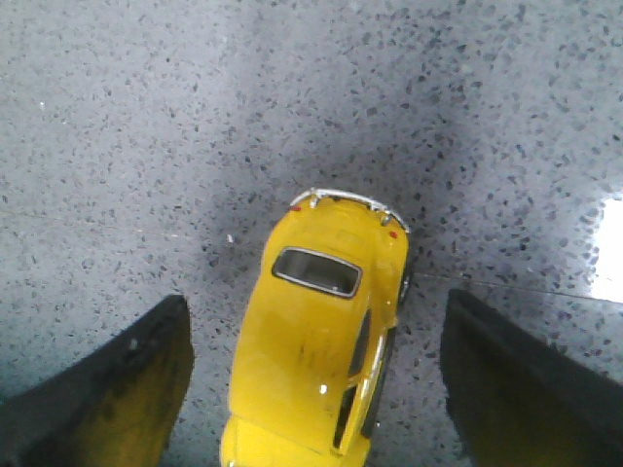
1. Of the beetle at (316, 341) and the surface at (454, 397), which is a longer way from the camera?
the beetle at (316, 341)
2. Tell me the distance from the camera to the surface at (354, 101). In centimetres, please.
16 centimetres
3. How far off is the surface at (431, 327) from whoever took this picture in centimetres?
15 centimetres
4. Quick one: depth of the surface at (528, 86) in centimetres?
14 centimetres
